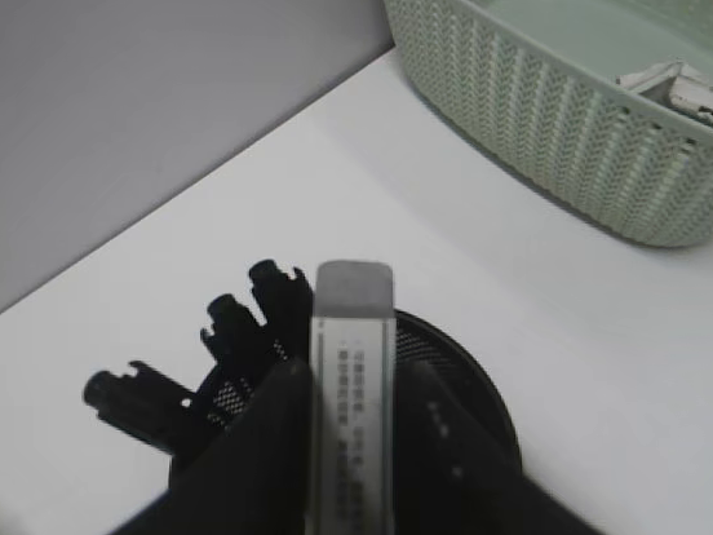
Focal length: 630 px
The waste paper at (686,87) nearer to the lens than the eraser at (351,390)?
No.
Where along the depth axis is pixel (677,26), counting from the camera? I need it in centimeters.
Approx. 34.3 centimeters.
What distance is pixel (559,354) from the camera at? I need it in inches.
Approx. 10.4 inches.
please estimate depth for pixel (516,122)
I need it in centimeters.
Approx. 27.0 centimeters.
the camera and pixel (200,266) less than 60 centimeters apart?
Yes.
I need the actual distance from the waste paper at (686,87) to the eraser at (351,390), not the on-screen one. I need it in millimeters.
Approx. 259 millimeters.
